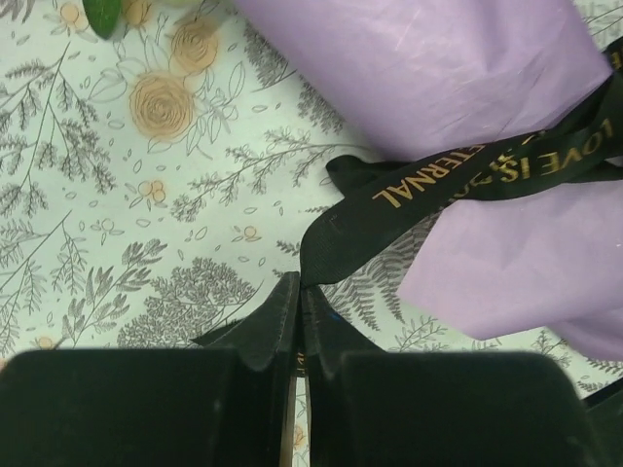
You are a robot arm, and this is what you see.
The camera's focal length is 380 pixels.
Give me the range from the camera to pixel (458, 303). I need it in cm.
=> 19.1
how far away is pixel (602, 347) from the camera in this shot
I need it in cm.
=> 23.5
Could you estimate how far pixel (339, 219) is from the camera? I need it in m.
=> 0.148
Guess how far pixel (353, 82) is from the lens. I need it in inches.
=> 6.5
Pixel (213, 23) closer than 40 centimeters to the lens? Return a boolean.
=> true
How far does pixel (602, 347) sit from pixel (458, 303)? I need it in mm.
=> 122
